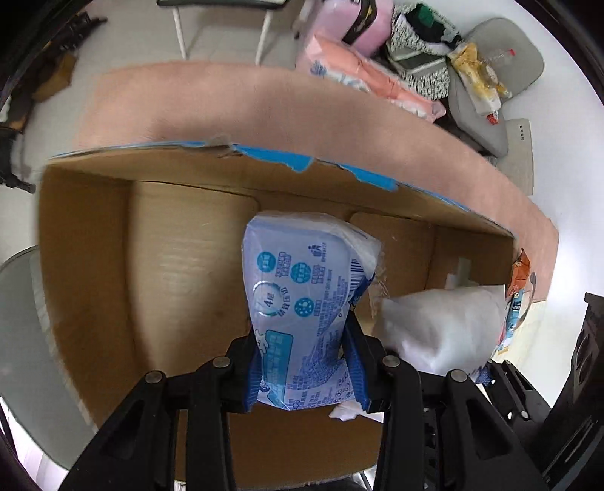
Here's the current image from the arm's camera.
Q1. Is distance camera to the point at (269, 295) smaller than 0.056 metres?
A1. no

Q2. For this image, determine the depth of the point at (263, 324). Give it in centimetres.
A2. The estimated depth of the point at (263, 324) from the camera is 8.8 centimetres.

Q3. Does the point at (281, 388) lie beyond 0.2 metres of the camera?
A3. no

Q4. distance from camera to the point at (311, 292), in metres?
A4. The point at (311, 292) is at a depth of 0.087 metres.

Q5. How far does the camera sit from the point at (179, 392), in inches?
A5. The point at (179, 392) lies at roughly 2.4 inches from the camera.

